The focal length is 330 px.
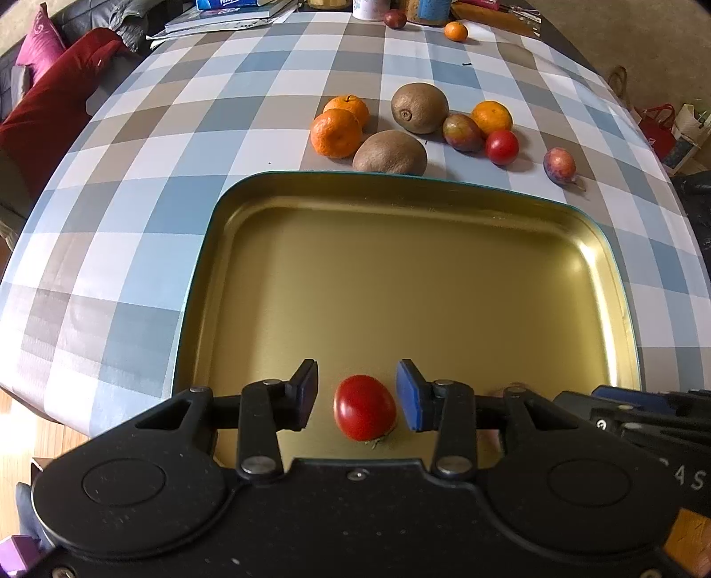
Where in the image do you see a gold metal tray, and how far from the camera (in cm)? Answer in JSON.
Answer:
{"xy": [400, 195], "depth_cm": 24.1}

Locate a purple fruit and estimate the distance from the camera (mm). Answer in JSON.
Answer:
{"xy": [462, 131], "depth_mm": 267}

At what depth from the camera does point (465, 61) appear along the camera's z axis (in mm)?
384

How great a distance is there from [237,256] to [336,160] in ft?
0.405

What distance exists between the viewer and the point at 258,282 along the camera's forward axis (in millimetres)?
225

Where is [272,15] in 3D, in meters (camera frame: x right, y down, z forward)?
(-0.160, -0.514, 0.446)

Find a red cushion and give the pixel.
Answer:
(48,111)

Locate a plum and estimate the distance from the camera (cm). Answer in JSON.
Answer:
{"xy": [558, 165], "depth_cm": 26.3}

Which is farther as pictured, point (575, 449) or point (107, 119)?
point (107, 119)

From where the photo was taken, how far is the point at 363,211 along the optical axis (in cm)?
24.9

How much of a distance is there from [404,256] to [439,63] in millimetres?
330

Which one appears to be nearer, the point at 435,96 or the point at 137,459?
the point at 137,459

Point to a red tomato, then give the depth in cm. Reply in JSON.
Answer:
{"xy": [365, 407], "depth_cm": 17.0}

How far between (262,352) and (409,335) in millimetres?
97

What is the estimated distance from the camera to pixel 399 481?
0.056 meters

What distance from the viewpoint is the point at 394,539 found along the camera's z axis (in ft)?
0.137

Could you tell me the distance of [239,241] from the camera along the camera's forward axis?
235 mm

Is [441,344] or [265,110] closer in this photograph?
[441,344]

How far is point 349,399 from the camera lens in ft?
0.568

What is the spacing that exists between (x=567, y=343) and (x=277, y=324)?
0.710 ft

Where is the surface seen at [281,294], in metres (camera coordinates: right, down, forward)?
(-0.052, 0.003, 0.223)

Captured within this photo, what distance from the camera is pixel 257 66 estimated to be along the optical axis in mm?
355
